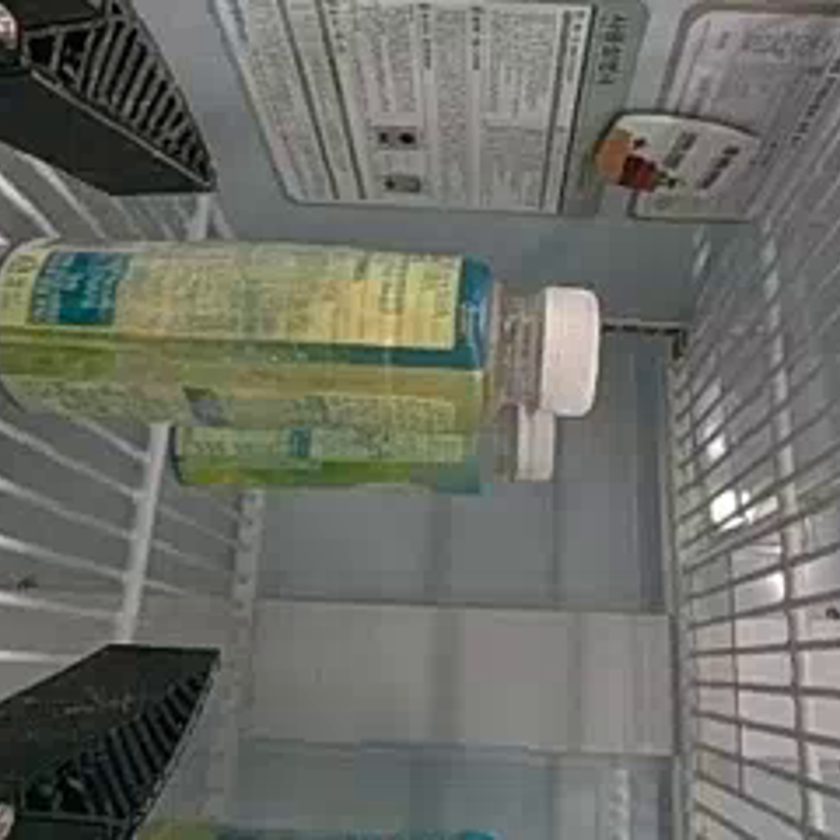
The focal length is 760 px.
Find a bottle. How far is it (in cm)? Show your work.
Pixel: (190, 334)
Endpoints: (287, 430), (293, 248)
Size in the image = √((293 − 287)² + (430 − 248)²) = 182 px
Physical size ≈ 5.5 cm
Distance from the camera = focal length × physical size ÷ size in the image = 760 × 5.5 ÷ 182 = 23.0 cm
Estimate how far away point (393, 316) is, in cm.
21.6
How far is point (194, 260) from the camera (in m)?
0.22
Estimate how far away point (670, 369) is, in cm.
53.0
